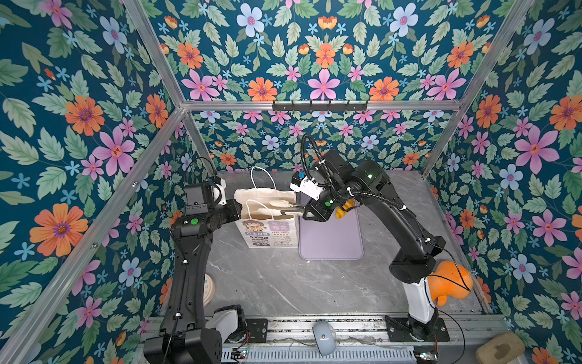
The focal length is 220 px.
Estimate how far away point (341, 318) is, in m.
0.788
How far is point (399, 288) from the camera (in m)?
0.850
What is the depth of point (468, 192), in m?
0.953
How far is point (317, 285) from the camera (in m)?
0.862
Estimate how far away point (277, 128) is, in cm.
105.7
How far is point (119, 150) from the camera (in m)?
0.672
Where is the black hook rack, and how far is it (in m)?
(276, 106), 0.932 m
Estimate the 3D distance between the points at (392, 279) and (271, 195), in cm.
57.4
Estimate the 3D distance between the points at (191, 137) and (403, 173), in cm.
111.6
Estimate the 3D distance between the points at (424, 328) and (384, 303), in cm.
18.2
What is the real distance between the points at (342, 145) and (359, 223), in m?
0.403
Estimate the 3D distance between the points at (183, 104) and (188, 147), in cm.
19.6
